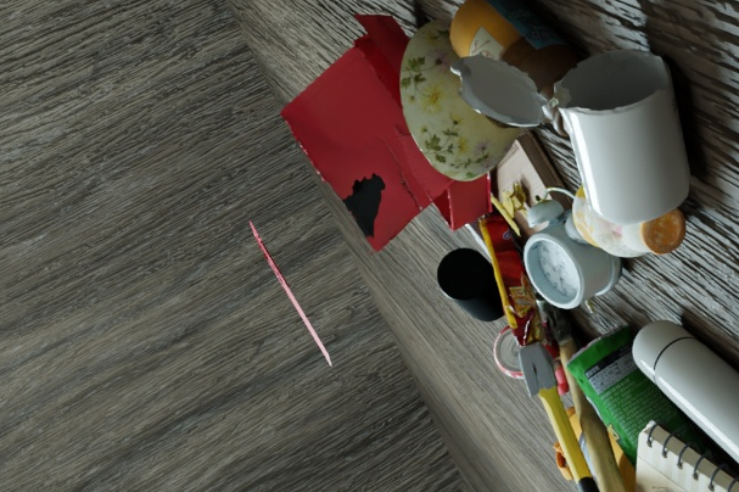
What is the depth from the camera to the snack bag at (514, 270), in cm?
131.7
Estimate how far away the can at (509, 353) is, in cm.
130.2
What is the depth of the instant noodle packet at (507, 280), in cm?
121.4
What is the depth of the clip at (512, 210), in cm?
112.3
